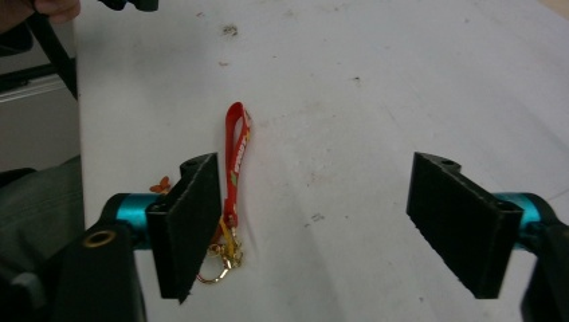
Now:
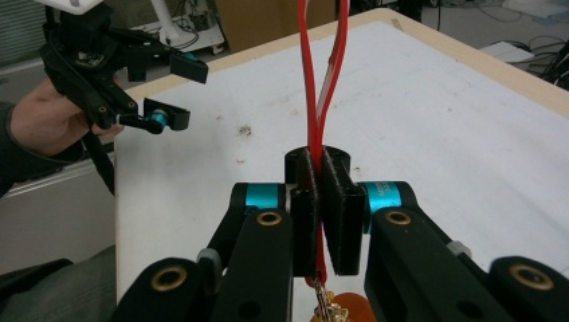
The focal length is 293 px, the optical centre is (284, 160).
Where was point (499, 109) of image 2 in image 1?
[524, 23]
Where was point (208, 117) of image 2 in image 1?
[187, 12]
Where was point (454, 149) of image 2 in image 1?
[466, 64]
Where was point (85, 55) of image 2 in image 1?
out of view
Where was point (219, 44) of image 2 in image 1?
out of view
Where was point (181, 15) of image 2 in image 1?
out of view
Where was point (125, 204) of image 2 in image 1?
[89, 105]
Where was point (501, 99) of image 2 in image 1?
[528, 12]
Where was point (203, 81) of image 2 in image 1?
out of view
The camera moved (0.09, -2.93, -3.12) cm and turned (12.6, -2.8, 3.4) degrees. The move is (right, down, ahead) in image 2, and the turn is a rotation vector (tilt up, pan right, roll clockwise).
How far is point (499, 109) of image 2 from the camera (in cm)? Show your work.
Match in image 1: (524, 23)
Lens distortion: small
Corrected for the turn = (524, 23) rotated by (-12.6, 2.8, -3.4) degrees = (522, 78)
Parallax in y = 78 - 109 = -31 px
Pixels from centre = 78 - 160 = -82 px
Depth = (focal length * move down - pixels from centre * move ahead) / parallax = (293 * (-2.93) - (-82) * (-3.12)) / (-31) = (-858.49 - 255.84) / (-31) = -1114.33 / (-31) = 35.9 cm
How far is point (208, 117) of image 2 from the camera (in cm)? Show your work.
Match in image 1: (187, 12)
Lens distortion: small
Corrected for the turn = (187, 12) rotated by (-12.6, 2.8, -3.4) degrees = (203, 92)
Parallax in y = 92 - 117 = -25 px
Pixels from centre = 92 - 160 = -68 px
Depth = (focal length * move down - pixels from centre * move ahead) / parallax = (293 * (-2.93) - (-68) * (-3.12)) / (-25) = (-858.49 - 212.16) / (-25) = -1070.65 / (-25) = 42.8 cm
